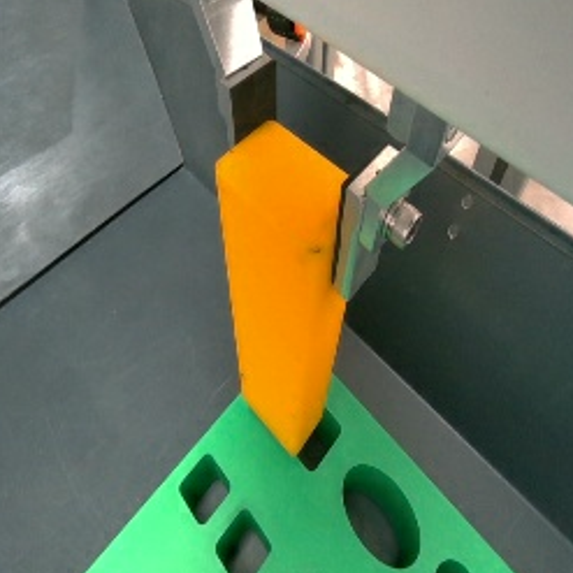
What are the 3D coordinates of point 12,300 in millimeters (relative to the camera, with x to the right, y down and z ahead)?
(-287, 11, 373)

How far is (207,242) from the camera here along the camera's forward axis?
410 millimetres

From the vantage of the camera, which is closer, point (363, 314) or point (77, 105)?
point (363, 314)

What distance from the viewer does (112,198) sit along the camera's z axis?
0.422 m

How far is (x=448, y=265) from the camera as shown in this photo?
27.8 centimetres

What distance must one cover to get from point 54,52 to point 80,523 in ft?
1.221

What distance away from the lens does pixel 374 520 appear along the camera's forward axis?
0.912 feet

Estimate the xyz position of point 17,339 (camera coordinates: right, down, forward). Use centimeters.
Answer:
(-26.6, 4.0, 35.2)

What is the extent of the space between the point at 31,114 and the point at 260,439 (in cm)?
36.5

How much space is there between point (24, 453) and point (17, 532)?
4.8cm

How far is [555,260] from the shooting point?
0.229 metres

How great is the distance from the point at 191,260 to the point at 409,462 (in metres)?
0.265

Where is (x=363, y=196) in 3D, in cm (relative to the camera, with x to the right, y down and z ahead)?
(2.4, -2.1, 11.5)

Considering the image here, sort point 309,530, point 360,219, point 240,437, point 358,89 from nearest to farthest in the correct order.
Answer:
point 360,219
point 309,530
point 240,437
point 358,89

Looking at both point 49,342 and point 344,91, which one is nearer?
point 344,91

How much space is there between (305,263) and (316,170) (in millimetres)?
30

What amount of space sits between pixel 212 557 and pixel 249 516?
0.032 metres

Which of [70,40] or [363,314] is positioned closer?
[363,314]

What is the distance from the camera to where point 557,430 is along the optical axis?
0.845 feet

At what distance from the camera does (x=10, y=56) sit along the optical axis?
0.382 m

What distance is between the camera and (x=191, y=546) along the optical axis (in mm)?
226

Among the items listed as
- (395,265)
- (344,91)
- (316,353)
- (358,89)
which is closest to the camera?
(316,353)

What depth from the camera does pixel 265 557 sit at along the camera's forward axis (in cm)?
26.3
